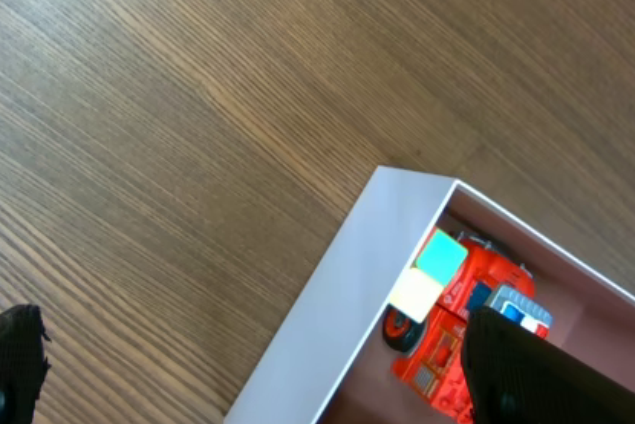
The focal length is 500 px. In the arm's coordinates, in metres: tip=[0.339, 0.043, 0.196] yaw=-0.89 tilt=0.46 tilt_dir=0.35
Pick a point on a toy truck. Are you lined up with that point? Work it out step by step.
Toy truck: at (491, 283)
Going straight down, the gripper lands at: (199, 201)
Error right in the image ≈ 0.173 m
Error up in the image ≈ -0.047 m
Image right, in the arm's axes = (cos(yaw), sin(yaw)) = (cos(-0.89), sin(-0.89)) = (0.629, -0.777)
Image up, in the arm's axes = (-sin(yaw), cos(yaw)) = (0.777, 0.629)
Move = error right × image right + error up × image up = 0.173 × (0.629, -0.777) + (-0.047) × (0.777, 0.629) = (0.072, -0.164) m
New position = tip + move = (0.339, 0.043) + (0.072, -0.164) = (0.411, -0.121) m
Length of the move = √(0.072² + (-0.164)²) = 0.179 m
Lined up (within 0.02 m)? 0.179 ≥ 0.02, so no
